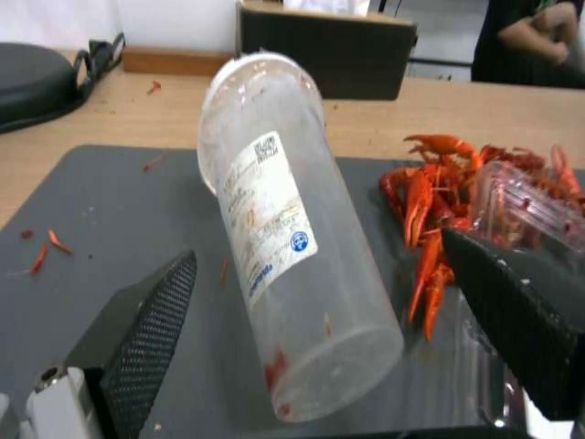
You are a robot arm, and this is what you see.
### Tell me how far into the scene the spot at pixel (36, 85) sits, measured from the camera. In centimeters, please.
The depth is 29.2 centimeters.

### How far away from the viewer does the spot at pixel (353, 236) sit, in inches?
5.0 inches or so.

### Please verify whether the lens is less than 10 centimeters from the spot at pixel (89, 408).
Yes.

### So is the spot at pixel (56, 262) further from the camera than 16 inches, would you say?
No.

